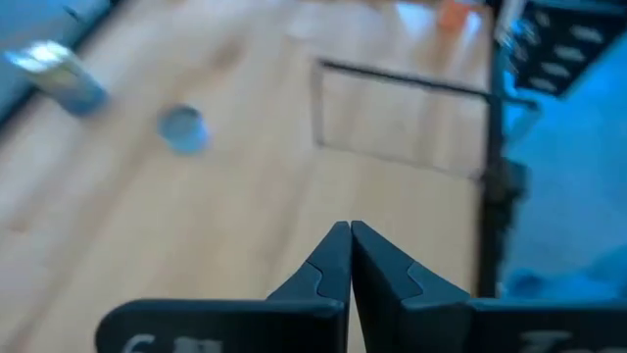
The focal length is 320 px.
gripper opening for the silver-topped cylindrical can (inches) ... 2.7
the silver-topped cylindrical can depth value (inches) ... 17.1
